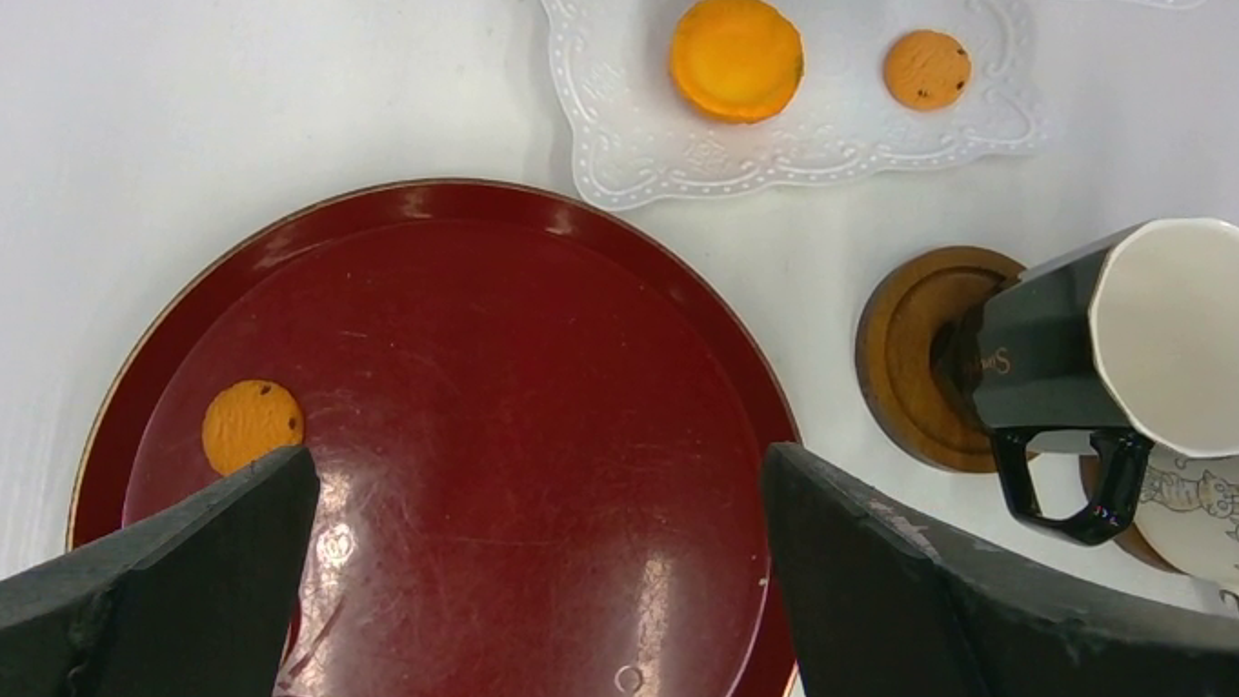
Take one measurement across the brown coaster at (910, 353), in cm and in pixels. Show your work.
True size ≈ 10.4 cm
Edges: (917, 459), (947, 246)
Size in the image = √((947 - 917)² + (459 - 246)²) = 215 px
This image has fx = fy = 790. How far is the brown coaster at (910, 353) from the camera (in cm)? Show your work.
Distance from the camera = focal length × true size / size in the image = 790 × 10.4 / 215 = 38.2 cm
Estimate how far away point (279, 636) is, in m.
0.128
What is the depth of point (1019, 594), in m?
0.078
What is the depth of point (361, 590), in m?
0.330
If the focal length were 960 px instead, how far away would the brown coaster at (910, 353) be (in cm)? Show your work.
Distance from the camera = focal length × true size / size in the image = 960 × 10.4 / 215 = 46.4 cm
